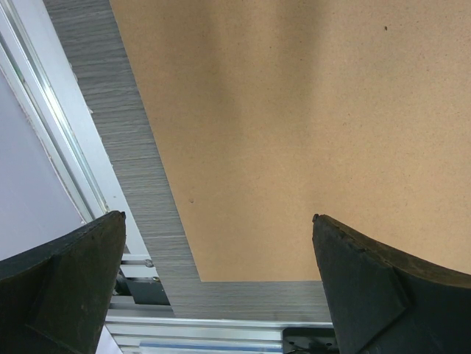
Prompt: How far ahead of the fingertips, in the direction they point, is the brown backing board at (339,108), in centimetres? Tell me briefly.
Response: 7.2 cm or so.

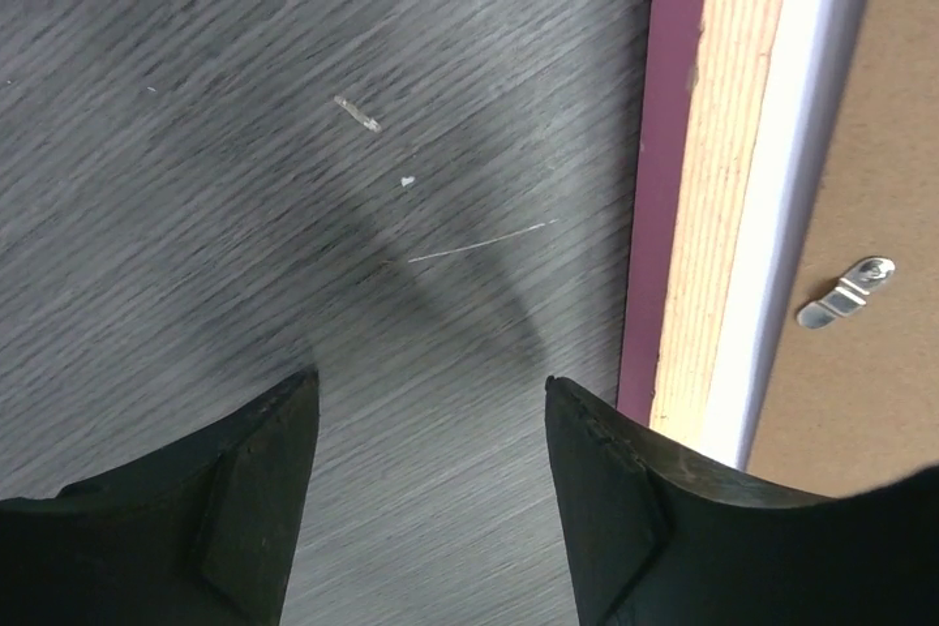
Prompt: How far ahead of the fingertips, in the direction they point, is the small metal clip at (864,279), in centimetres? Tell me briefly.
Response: 2.6 cm or so.

